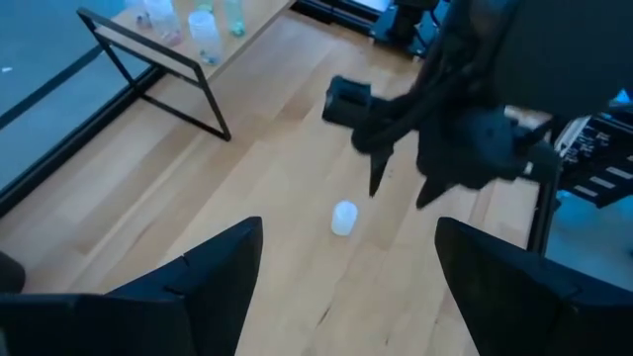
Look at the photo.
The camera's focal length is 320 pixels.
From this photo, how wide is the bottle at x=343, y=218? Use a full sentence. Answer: The span of the bottle at x=343, y=218 from edge to edge is 3.5 centimetres.
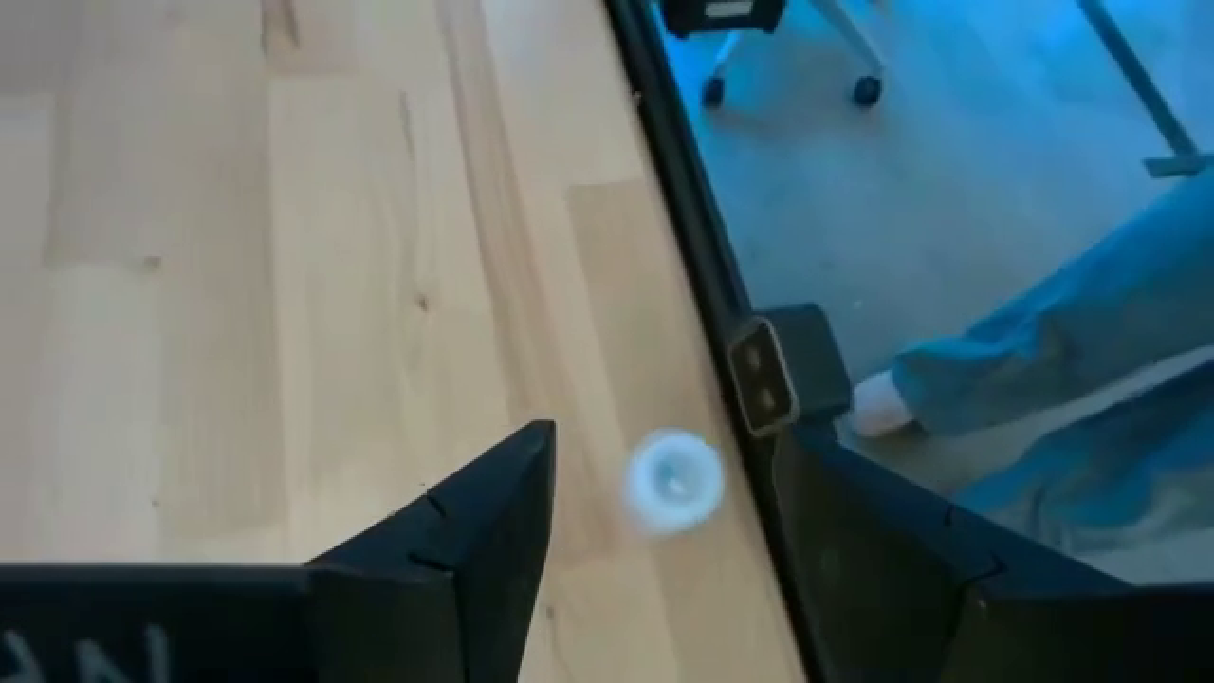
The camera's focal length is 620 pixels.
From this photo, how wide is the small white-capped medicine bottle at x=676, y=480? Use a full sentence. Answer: The span of the small white-capped medicine bottle at x=676, y=480 from edge to edge is 3.4 centimetres.
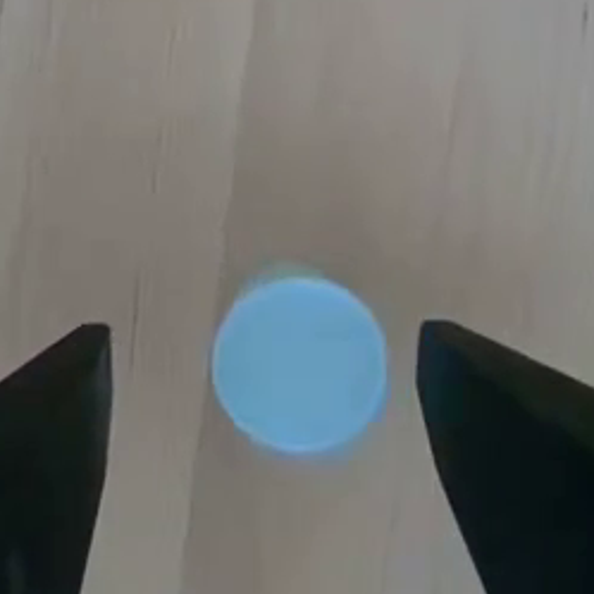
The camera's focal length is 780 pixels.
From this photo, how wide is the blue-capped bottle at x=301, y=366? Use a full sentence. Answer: The span of the blue-capped bottle at x=301, y=366 from edge to edge is 2.5 centimetres.
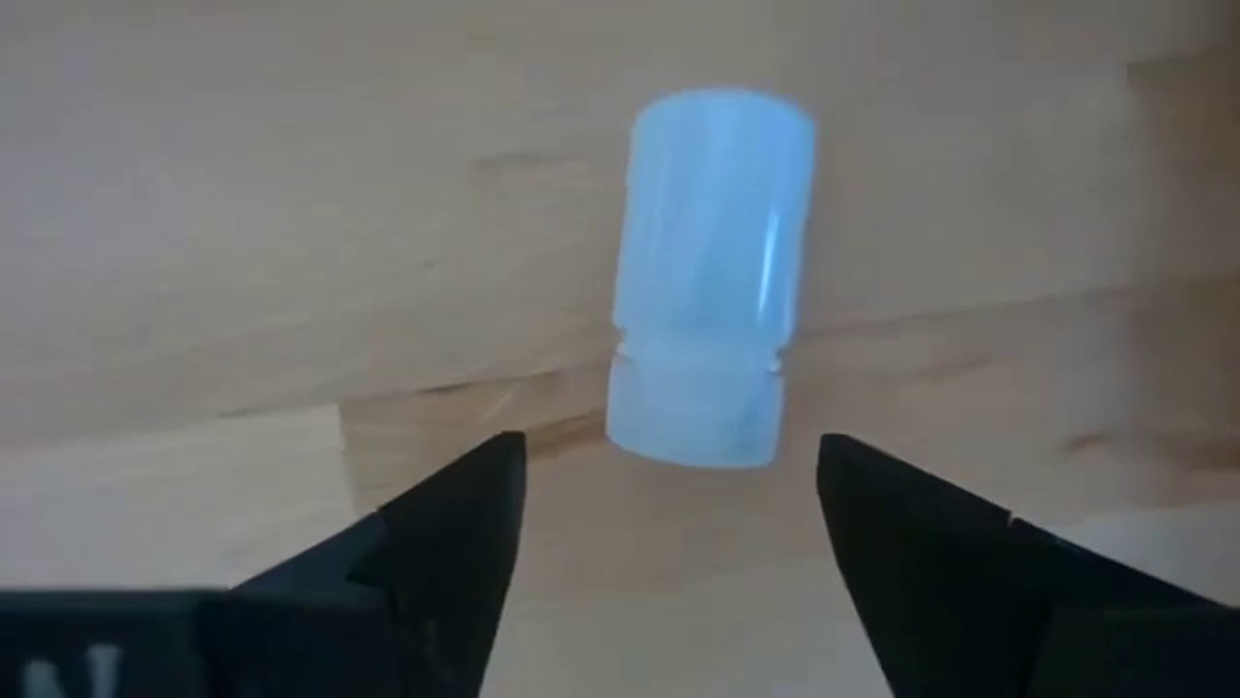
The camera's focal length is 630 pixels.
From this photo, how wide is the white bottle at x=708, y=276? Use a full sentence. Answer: The span of the white bottle at x=708, y=276 from edge to edge is 3.3 centimetres.
